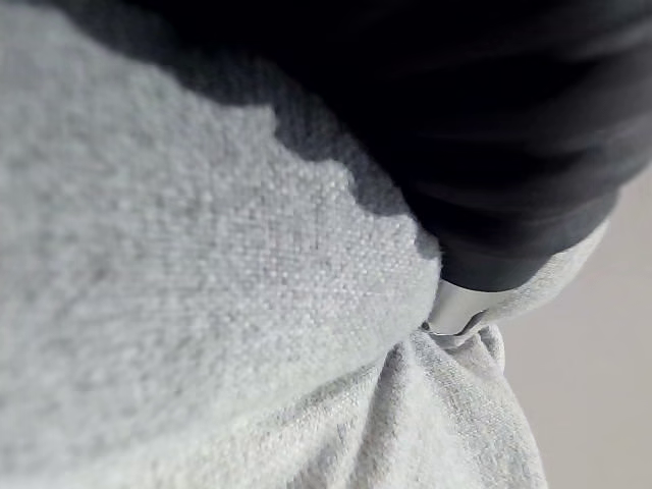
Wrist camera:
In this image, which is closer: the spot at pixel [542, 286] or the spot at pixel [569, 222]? spot at pixel [569, 222]
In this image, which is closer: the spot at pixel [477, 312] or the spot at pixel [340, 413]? spot at pixel [340, 413]
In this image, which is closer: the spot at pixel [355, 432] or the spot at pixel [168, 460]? spot at pixel [168, 460]
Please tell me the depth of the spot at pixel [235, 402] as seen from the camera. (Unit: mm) 69
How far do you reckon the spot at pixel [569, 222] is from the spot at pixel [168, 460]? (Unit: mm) 101
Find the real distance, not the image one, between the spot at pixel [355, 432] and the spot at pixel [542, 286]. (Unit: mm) 72
